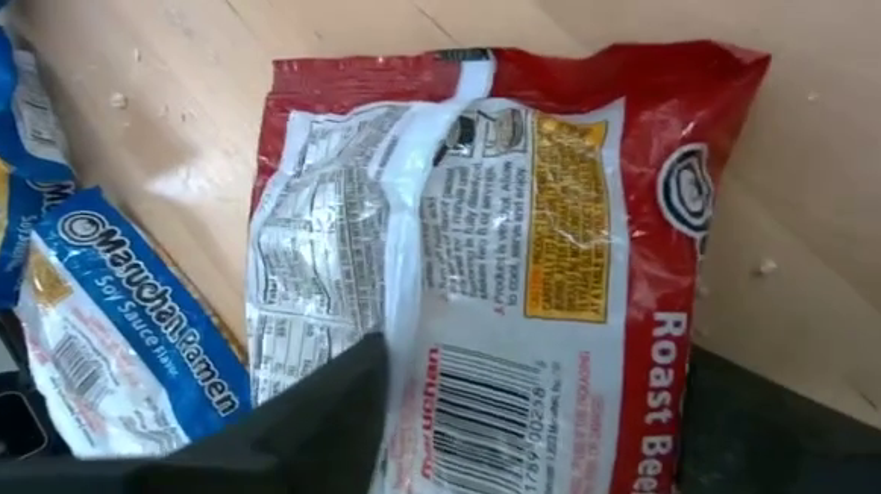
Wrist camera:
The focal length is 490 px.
Q: gap between jaw tips and the red-and-white Maruchan packet at (487, 181)?
A: 0.9 cm
B: 3.9 cm
C: 8.3 cm
D: 1.9 cm
A: B
Q: What's the forward offset of the blue-yellow packet at (18, 199) from the fingertips along the tool axis?
A: 30.8 cm
B: 12.3 cm
C: 19.5 cm
A: B
Q: How far is the blue-yellow packet at (18, 199) from the tool's pointing line, up or down, in the wrist camera image? In cm, please.
A: 0.9 cm up
Q: From the jaws, how far left or right is the blue-yellow packet at (18, 199)?
A: 21.6 cm to the right
B: 21.6 cm to the left
A: B
